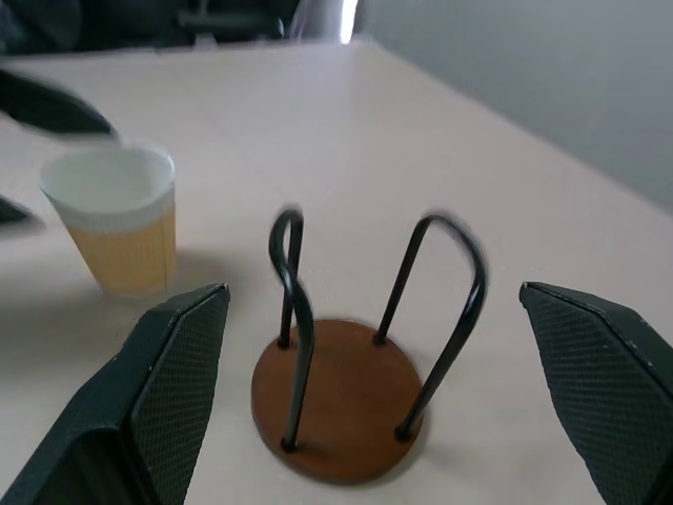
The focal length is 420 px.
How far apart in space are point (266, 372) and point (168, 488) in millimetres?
190

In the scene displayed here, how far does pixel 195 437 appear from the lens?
3.06 inches

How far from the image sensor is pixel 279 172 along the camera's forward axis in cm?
43.2

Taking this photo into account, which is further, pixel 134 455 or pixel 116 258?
pixel 116 258

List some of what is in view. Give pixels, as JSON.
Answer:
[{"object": "wire cup holder", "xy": [347, 389]}]

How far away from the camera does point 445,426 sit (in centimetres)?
24.3

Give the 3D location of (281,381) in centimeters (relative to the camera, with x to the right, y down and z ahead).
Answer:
(-3.0, 7.7, 24.9)

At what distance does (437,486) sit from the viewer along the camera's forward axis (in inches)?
8.67

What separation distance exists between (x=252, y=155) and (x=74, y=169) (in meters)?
0.218

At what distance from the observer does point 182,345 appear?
73 millimetres

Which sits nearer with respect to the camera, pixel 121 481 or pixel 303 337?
pixel 121 481

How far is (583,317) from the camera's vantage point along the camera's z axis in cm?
7.9

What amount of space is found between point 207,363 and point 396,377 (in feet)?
0.636

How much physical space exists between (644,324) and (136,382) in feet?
0.283

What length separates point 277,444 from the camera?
0.221m

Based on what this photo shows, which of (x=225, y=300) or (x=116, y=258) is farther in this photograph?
(x=116, y=258)

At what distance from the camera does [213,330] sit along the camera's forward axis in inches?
3.60

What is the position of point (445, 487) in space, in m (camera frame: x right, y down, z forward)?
(0.061, 0.126, 0.220)
